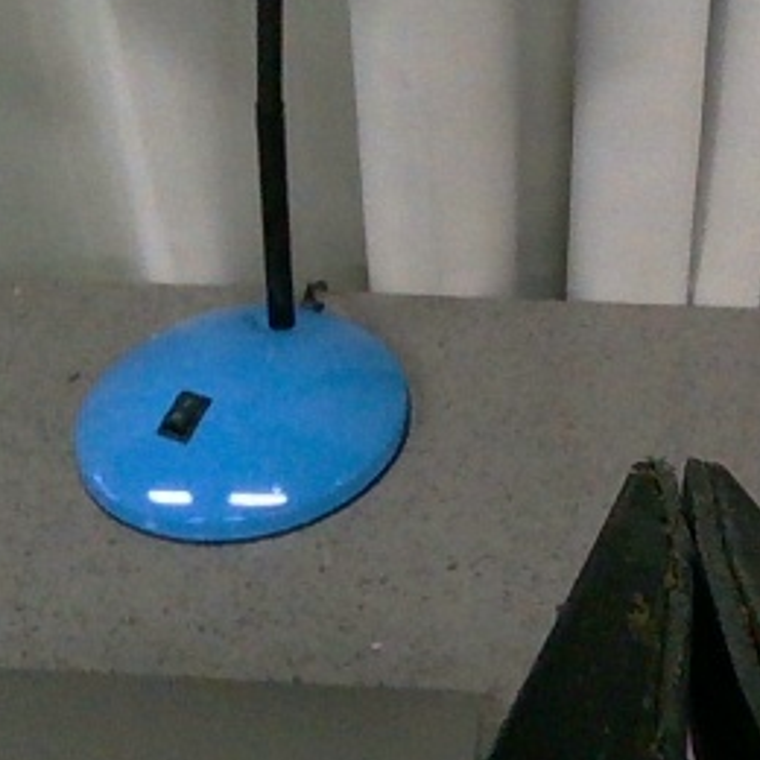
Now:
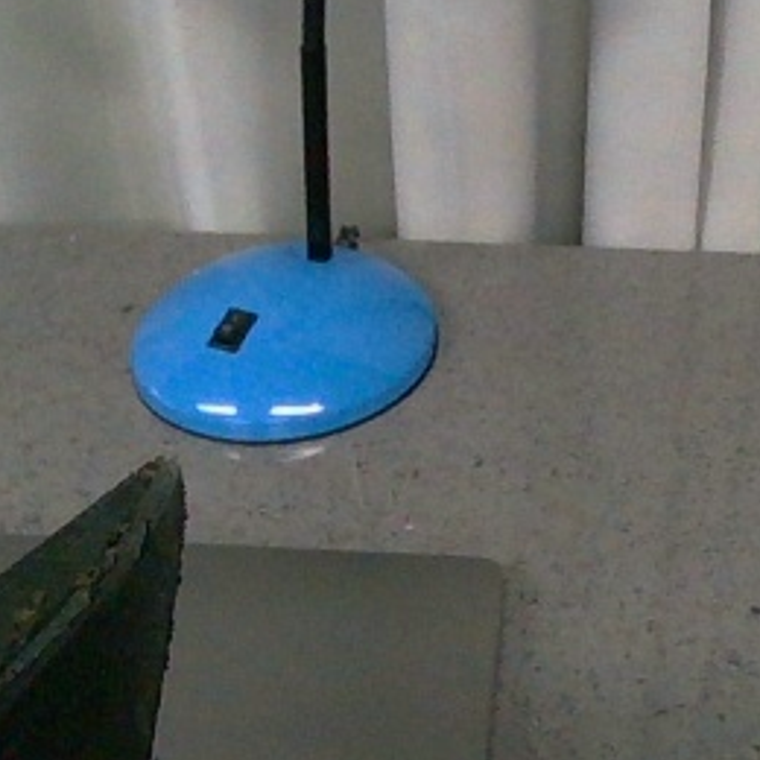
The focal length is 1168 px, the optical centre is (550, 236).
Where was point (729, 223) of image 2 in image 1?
[724, 275]
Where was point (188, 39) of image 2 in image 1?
[136, 83]
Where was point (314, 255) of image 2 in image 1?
[275, 322]
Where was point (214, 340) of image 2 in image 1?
[164, 428]
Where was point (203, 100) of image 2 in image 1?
[154, 147]
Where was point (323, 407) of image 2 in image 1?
[285, 499]
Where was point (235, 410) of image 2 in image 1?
[188, 503]
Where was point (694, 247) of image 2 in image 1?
[686, 301]
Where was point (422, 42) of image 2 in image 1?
[391, 87]
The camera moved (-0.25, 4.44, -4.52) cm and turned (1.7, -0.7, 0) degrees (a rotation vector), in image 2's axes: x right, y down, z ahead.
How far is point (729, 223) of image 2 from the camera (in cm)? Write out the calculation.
In image 1: (724, 275)
Lens distortion: small
With the camera's turn undone = (724, 275) rotated by (-1.7, 0.7, 0) degrees = (739, 310)
Parallax in y = 310 - 223 = 87 px
Pixels from centre = 310 - 236 = 74 px
Depth = (focal length · move down - pixels from centre · move ahead) / parallax = (1168 · 4.44 - 74 · (-4.52)) / 87 = (5185.92 - (-334.48)) / 87 = 5520.4 / 87 = 63.5 cm
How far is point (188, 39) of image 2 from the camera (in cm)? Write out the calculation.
In image 1: (136, 83)
Lens distortion: small
With the camera's turn undone = (136, 83) rotated by (-1.7, 0.7, 0) degrees = (153, 119)
Parallax in y = 119 - 39 = 80 px
Pixels from centre = 119 - 236 = -117 px
Depth = (focal length · move down - pixels from centre · move ahead) / parallax = (1168 · 4.44 - (-117) · (-4.52)) / 80 = (5185.92 - 528.84) / 80 = 4657.08 / 80 = 58.2 cm
